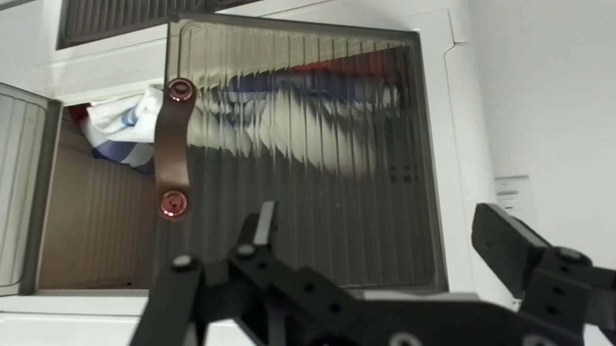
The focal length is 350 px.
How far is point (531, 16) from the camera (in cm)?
57.1
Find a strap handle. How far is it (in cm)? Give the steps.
Pixel: (172, 153)
Opposite edges: (154, 147), (186, 149)
Apparent span = sqrt((186 - 154)**2 + (149 - 147)**2) = 32 px
Real span ~ 2.0 cm
Distance from the camera = focal length * real span / apparent span = 350 * 2.0 / 32 = 21.9 cm
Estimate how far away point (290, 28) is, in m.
0.305
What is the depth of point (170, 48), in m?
0.330
